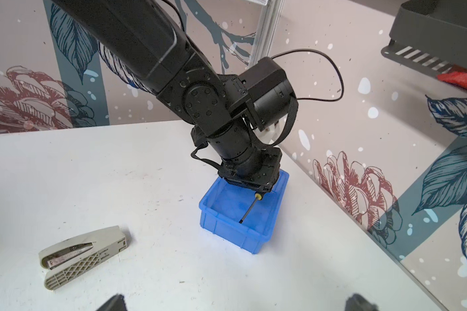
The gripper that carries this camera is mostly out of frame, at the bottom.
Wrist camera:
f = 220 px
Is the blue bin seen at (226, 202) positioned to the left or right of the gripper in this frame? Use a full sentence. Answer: In this image, the blue bin seen at (226, 202) sits on the gripper's left.
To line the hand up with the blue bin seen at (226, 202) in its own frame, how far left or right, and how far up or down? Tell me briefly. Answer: You'd move 2.4 cm to the left and 16.6 cm down.
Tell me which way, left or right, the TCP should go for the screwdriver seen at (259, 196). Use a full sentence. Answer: To bring the tool in line with the screwdriver seen at (259, 196), nudge it right.
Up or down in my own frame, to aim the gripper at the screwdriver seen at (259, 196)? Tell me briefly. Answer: It's down.
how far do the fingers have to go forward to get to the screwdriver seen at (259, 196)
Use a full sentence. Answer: The forward offset of the screwdriver seen at (259, 196) from the gripper's fingertips along the gripper's pointing direction is 28.2 cm.
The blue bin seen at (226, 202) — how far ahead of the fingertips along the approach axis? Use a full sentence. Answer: To be level with the blue bin seen at (226, 202), the gripper must still advance 34.5 cm.
